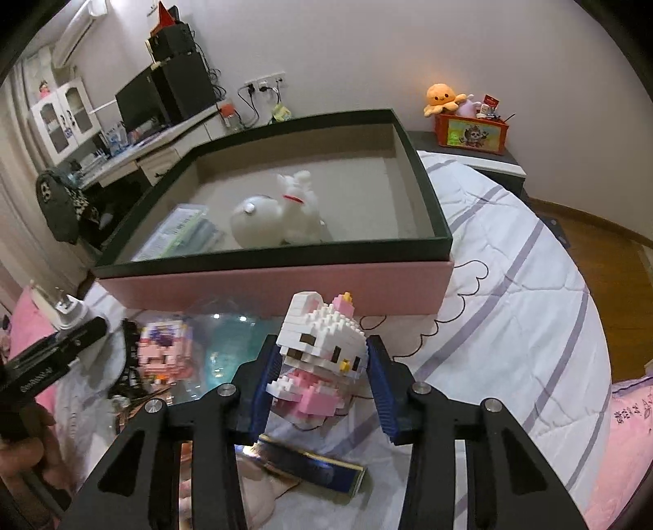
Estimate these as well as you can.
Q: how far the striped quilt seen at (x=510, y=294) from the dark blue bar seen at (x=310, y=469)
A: 156 mm
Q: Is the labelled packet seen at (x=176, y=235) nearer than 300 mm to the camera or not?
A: yep
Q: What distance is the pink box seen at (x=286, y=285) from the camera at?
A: 132 mm
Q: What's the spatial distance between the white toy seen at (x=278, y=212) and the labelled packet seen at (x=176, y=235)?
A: 102 mm
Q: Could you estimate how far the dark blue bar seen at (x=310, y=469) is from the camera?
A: 87 mm
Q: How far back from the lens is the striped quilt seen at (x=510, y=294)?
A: 133 mm
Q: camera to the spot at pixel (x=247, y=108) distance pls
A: 1127 mm
